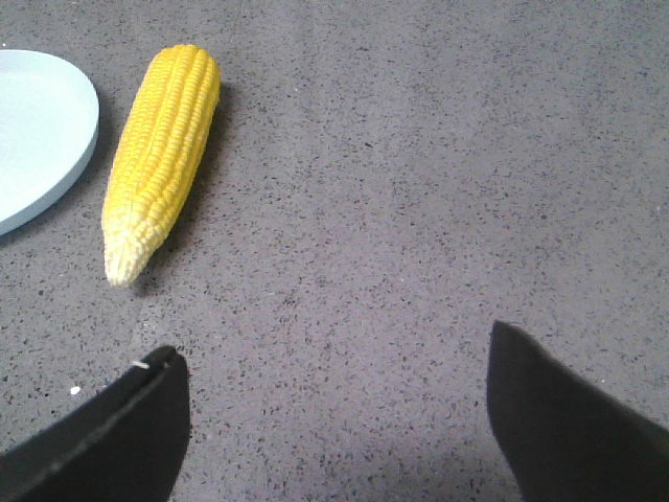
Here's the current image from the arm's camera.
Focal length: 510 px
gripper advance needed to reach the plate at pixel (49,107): 298 mm
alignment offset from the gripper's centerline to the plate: left by 215 mm, then up by 27 mm
